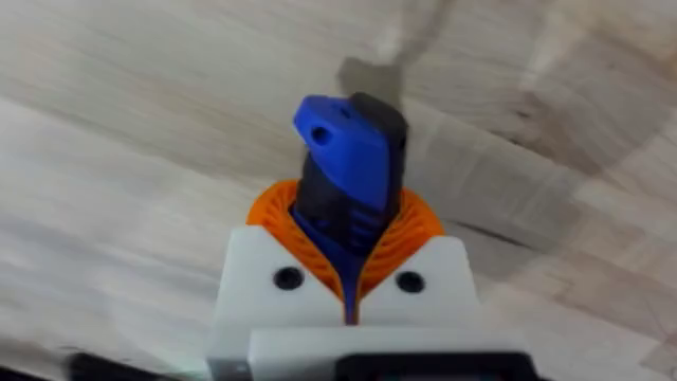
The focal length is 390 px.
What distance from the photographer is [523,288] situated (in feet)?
0.847

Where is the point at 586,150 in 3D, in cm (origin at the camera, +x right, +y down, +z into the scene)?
(13.0, -1.8, 20.6)

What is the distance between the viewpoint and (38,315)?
30.0cm

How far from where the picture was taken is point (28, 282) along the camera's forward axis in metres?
0.282

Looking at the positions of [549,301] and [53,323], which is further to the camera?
[53,323]

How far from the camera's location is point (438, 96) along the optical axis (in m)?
0.195

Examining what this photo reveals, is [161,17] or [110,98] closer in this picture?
[161,17]

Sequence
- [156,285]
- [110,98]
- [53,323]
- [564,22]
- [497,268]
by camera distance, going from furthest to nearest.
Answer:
[53,323] → [156,285] → [497,268] → [110,98] → [564,22]

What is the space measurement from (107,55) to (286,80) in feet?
0.295

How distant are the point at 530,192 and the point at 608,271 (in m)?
0.085

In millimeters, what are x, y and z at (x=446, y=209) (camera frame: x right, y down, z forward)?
(62, 14, 230)

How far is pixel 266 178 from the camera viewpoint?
8.88 inches

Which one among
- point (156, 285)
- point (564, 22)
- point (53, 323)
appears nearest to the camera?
point (564, 22)

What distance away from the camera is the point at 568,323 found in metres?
0.272

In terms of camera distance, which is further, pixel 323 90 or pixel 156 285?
pixel 156 285

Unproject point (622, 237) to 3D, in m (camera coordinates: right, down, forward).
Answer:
(0.169, 0.032, 0.233)

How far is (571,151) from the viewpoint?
207 mm

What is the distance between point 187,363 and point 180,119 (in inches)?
8.51

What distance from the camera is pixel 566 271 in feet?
0.816

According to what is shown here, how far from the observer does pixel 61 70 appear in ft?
0.652

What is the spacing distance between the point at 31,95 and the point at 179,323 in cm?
18.1

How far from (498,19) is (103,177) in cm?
23.2

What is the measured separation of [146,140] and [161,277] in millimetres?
107
